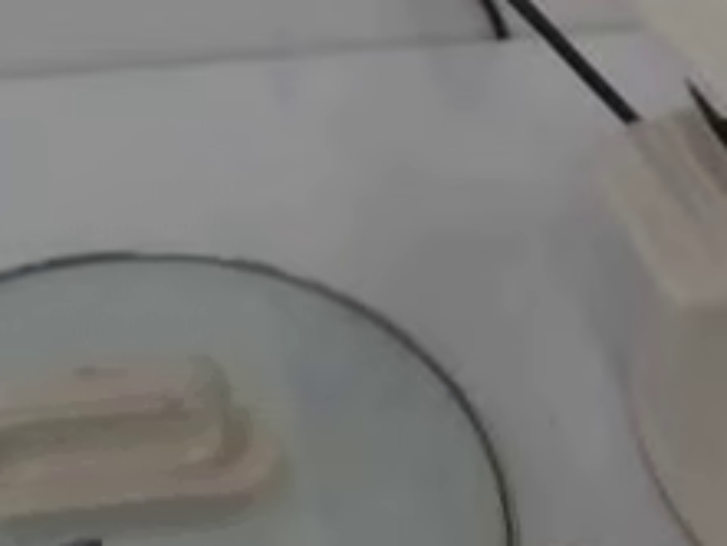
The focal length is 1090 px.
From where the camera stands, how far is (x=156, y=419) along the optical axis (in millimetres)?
340

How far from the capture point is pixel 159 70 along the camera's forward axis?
0.601m

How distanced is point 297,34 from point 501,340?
0.250 metres

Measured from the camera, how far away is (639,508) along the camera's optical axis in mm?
390

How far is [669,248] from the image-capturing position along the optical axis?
29.1 centimetres

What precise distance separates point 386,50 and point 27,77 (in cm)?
20.3

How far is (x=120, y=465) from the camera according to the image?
341 millimetres

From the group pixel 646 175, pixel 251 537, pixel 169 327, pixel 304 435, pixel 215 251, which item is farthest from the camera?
pixel 215 251

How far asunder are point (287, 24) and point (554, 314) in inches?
9.72

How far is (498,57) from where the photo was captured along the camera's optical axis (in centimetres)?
62.7

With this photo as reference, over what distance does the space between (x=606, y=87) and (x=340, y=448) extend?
9.05 inches

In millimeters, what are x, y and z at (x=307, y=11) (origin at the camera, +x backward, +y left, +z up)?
(-610, 33, 146)

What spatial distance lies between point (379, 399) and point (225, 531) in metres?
0.083

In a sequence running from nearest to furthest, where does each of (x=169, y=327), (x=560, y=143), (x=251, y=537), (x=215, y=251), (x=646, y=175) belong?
1. (x=646, y=175)
2. (x=251, y=537)
3. (x=169, y=327)
4. (x=215, y=251)
5. (x=560, y=143)

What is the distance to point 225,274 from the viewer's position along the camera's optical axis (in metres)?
0.466

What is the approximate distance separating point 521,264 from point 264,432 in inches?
6.63

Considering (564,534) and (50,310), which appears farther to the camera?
(50,310)

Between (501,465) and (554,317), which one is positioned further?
(554,317)

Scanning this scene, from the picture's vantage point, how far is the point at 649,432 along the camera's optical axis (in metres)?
0.390

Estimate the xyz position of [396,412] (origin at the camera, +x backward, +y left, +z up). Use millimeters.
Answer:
(-411, -12, -53)

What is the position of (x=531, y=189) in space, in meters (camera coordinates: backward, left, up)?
(-0.530, -0.079, 0.040)

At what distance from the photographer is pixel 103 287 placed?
0.455m

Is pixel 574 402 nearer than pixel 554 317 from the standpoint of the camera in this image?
Yes
